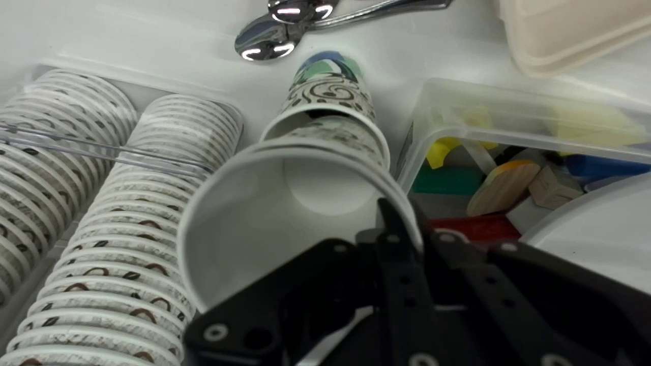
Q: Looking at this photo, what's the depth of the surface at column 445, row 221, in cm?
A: 40.7 cm.
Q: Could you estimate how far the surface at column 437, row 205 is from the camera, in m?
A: 0.400 m.
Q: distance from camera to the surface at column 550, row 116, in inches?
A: 12.1 in.
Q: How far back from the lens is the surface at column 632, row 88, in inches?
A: 12.6 in.
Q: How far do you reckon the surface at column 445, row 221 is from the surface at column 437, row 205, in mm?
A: 22 mm.
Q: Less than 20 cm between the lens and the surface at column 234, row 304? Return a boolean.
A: True
